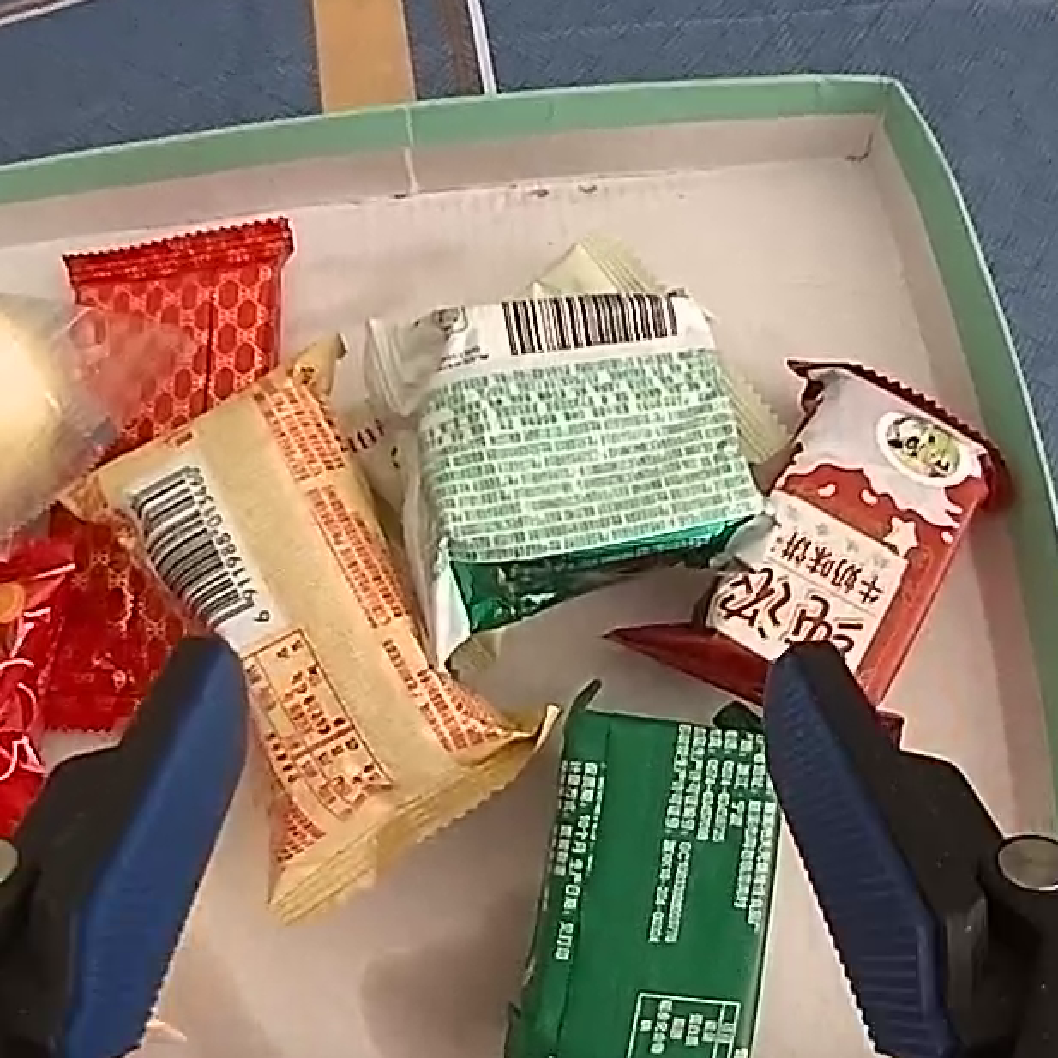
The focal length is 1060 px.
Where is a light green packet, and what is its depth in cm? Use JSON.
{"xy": [582, 450], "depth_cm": 18.5}
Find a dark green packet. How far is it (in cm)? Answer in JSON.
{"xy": [650, 904], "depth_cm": 16.8}
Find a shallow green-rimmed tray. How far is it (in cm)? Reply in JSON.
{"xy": [820, 234], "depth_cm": 25.4}
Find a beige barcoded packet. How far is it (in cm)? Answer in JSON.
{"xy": [342, 613], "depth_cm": 17.7}
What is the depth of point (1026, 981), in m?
0.061
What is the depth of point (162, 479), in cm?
18.9
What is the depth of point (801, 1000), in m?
0.180
